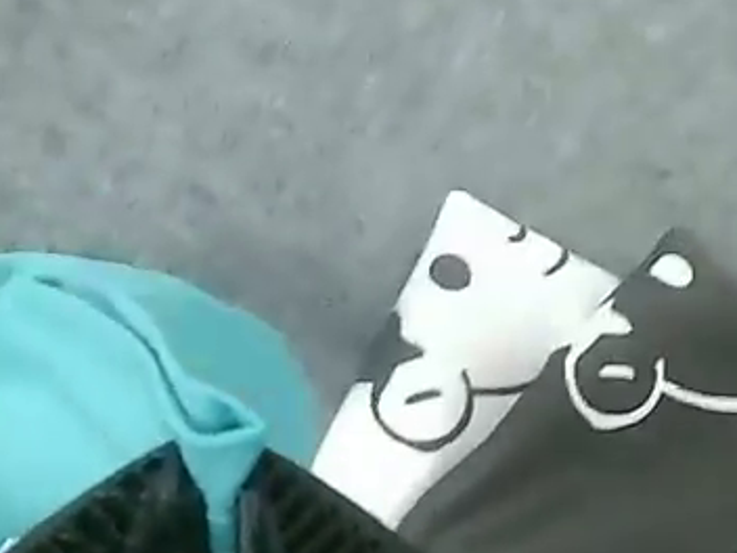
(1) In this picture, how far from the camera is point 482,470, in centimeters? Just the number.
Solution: 25.1
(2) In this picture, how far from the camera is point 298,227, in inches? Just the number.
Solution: 10.4
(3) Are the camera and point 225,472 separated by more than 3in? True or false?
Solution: true
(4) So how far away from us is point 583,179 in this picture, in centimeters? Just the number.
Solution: 28.4
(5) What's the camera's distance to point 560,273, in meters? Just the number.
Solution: 0.269
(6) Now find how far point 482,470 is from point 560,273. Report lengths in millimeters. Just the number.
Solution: 59
